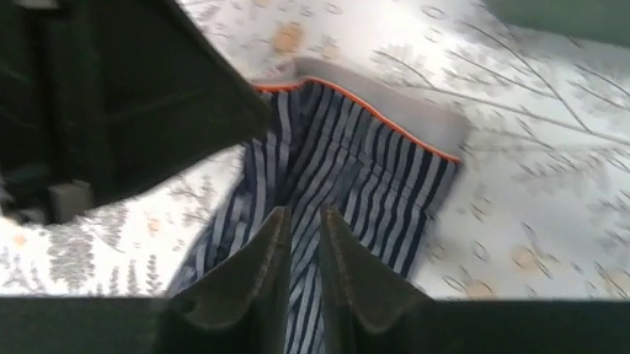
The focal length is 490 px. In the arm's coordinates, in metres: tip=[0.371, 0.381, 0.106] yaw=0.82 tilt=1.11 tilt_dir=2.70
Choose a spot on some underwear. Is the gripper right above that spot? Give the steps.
Underwear: at (351, 144)
Where the gripper would land: (404, 223)
Gap right in the image: about -0.025 m
Gap up in the image: about 0.038 m
Image right, in the arm's axes = (cos(yaw), sin(yaw)) = (cos(0.82), sin(0.82)) = (0.682, 0.731)
Image up, in the arm's axes = (-sin(yaw), cos(yaw)) = (-0.731, 0.682)
Move = gap right * image right + gap up * image up = -0.025 * (0.682, 0.731) + 0.038 * (-0.731, 0.682) = (-0.045, 0.008) m
Target = tip + move = (0.371, 0.381) + (-0.045, 0.008) = (0.326, 0.389) m
Distance to move = sqrt((-0.045)^2 + 0.008^2) = 0.046 m
Lined up (within 0.02 m)? 0.046 >= 0.02, so no
